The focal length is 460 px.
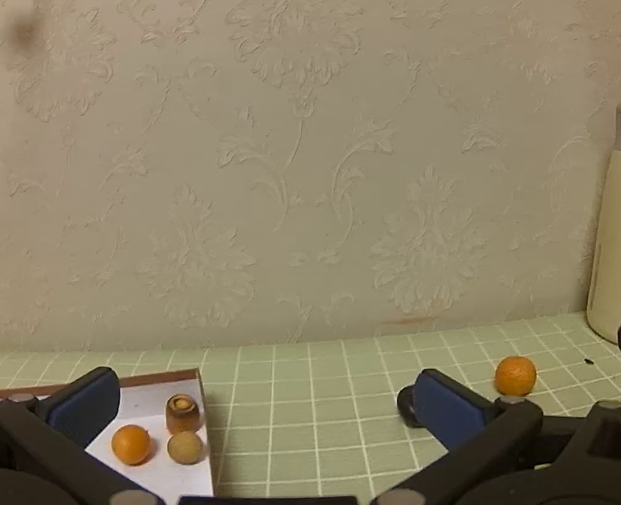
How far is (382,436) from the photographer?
35.6 cm

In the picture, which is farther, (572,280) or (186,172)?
(572,280)

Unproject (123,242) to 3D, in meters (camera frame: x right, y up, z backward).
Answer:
(-0.217, 0.012, -0.498)

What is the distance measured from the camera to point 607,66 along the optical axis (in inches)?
18.24

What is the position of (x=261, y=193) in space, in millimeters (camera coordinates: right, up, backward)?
(-53, 64, -493)

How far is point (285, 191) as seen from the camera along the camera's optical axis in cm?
49.4

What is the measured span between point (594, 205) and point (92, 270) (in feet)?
2.12

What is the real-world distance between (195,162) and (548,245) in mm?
442

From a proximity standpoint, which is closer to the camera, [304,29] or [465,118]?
[304,29]

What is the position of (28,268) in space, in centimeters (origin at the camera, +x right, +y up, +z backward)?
(-35.7, -1.8, -49.8)

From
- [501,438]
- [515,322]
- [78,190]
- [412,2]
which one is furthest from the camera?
[515,322]

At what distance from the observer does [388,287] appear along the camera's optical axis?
0.53m

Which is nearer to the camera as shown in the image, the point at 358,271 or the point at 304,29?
the point at 304,29

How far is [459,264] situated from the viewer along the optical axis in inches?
20.80

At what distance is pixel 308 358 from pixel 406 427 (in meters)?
0.15

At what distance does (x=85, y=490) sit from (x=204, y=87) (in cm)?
45.8

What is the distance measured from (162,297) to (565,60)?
22.70 inches

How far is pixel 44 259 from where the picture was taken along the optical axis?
0.50 meters

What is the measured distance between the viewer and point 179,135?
0.47 metres

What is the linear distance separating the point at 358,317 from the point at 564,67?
408mm

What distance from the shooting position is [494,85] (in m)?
0.47

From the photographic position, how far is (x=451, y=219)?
1.682ft

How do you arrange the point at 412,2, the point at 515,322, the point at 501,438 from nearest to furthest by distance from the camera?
the point at 501,438
the point at 412,2
the point at 515,322
